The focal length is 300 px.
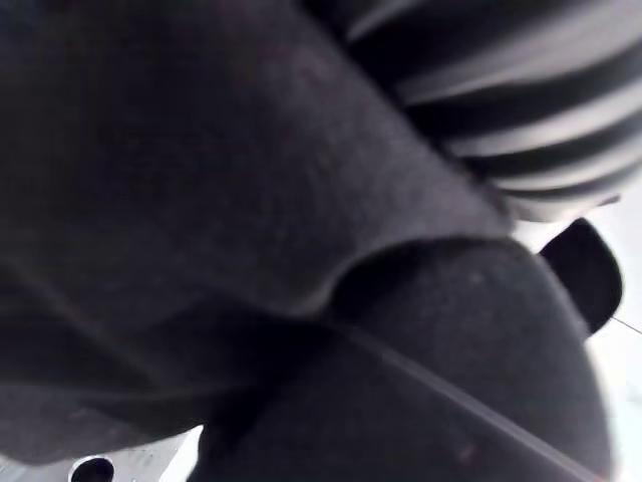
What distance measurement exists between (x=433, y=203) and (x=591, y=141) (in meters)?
0.03

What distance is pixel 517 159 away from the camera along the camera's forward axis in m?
0.07

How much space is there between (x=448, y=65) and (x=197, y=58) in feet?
0.18

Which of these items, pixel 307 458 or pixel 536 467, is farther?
pixel 536 467

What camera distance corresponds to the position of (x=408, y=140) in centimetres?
5.5

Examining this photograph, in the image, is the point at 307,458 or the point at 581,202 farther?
the point at 581,202

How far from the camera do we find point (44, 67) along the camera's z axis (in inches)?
2.17

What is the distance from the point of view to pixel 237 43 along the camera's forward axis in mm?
42

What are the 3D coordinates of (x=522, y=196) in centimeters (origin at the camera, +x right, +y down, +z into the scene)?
(4.9, -1.4, 7.6)

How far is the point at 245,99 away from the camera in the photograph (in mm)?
43

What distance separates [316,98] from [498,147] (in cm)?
3.9

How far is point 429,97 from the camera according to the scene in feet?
0.19

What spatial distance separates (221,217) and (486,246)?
0.170 ft

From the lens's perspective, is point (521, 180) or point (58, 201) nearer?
point (58, 201)

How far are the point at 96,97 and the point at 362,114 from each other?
5.3 cm

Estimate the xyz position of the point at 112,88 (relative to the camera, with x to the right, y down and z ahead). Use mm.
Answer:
(-44, -33, 61)

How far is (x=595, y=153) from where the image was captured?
60 millimetres

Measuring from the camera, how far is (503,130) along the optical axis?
6.0 cm

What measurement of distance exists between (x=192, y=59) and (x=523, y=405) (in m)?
0.09

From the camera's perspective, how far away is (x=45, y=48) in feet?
0.18

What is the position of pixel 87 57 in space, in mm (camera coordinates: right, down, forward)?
(-46, -37, 57)
